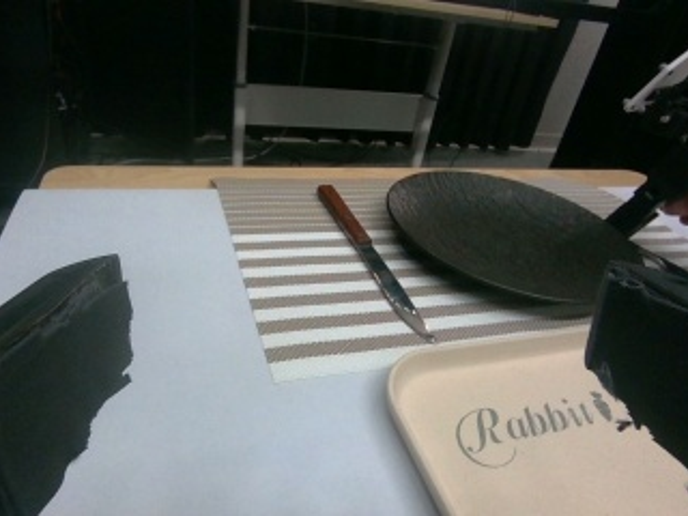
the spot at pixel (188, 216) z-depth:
0.373 meters
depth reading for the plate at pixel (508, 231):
0.422 meters
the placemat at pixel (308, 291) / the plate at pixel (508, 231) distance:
0.205 meters
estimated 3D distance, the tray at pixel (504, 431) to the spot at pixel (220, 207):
0.274 meters
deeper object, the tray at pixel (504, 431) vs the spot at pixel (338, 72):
the spot at pixel (338, 72)
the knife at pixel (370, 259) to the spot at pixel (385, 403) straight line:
0.130 meters
